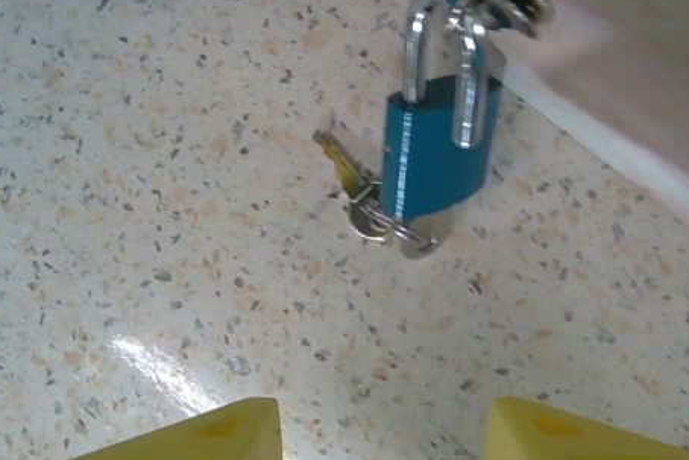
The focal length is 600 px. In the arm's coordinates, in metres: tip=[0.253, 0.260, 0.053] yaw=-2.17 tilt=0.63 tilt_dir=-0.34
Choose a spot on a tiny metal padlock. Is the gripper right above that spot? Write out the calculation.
Tiny metal padlock: pixel (439, 116)
Going straight down, the gripper lands at: (414, 386)
Gap right in the picture: about 0.009 m
Gap up in the picture: about 0.054 m
Picture right, in the arm's axes = (cos(yaw), sin(yaw)) = (cos(-2.17), sin(-2.17)) = (-0.564, -0.826)
Picture up, in the arm's axes = (-sin(yaw), cos(yaw)) = (0.826, -0.564)
Move = gap right * picture right + gap up * picture up = 0.009 * (-0.564, -0.826) + 0.054 * (0.826, -0.564) = (0.040, -0.038) m
Goal = tip + move = (0.253, 0.260) + (0.040, -0.038) = (0.293, 0.222) m
Distance to move = sqrt(0.040^2 + (-0.038)^2) = 0.055 m
Lined up (within 0.02 m)? 0.055 >= 0.02, so no
